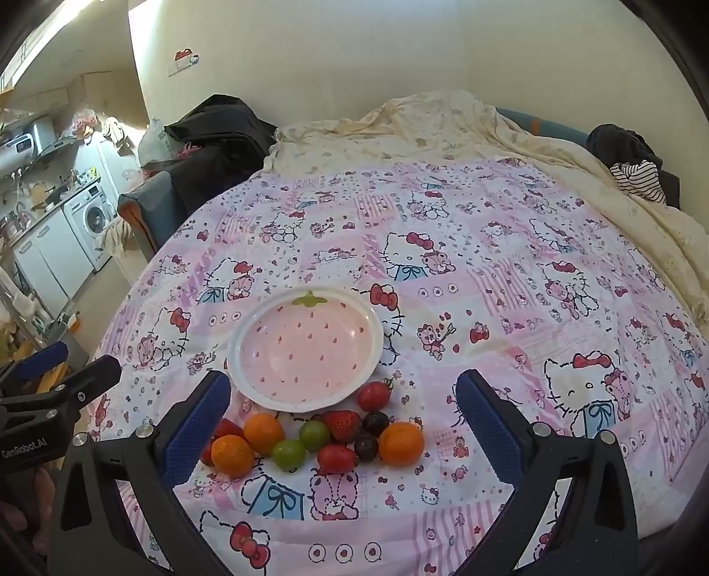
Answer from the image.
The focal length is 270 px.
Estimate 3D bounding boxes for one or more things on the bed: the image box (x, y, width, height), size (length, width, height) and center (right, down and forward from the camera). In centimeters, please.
- orange fruit: [211, 435, 44, 43]; [4.2, 3.9, 3.0]; [-11.6, 16.6, 21.0] cm
- orange fruit: [378, 422, 47, 45]; [4.0, 3.8, 1.7]; [4.4, 14.0, 21.7] cm
- red tomato: [317, 444, 40, 31]; [3.5, 2.5, 1.7]; [-1.4, 15.6, 21.2] cm
- green round fruit: [271, 440, 35, 32]; [3.0, 2.5, 1.8]; [-5.9, 15.7, 21.7] cm
- orange fruit: [243, 413, 42, 42]; [3.8, 3.7, 2.0]; [-9.0, 14.6, 23.6] cm

